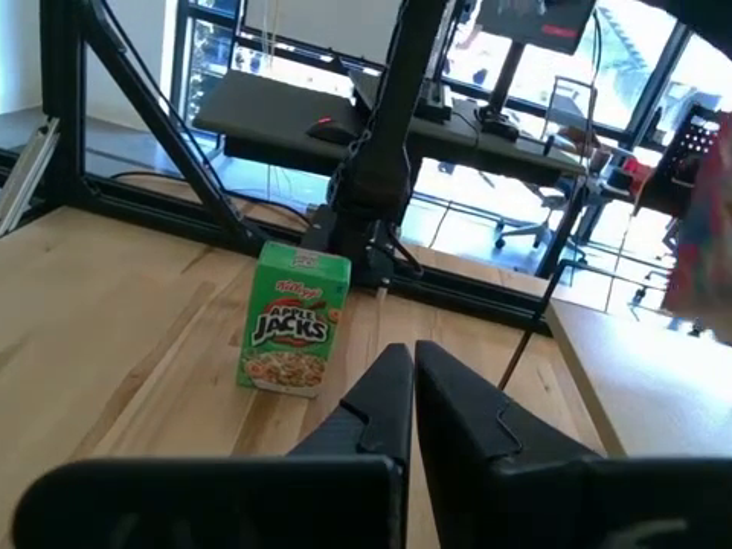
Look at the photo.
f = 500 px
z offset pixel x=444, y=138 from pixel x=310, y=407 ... 558 millimetres
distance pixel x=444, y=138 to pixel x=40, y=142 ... 688 millimetres
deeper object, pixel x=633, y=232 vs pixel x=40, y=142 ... pixel x=633, y=232
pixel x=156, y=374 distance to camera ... 414 millimetres
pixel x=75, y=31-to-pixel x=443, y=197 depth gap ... 2974 millimetres
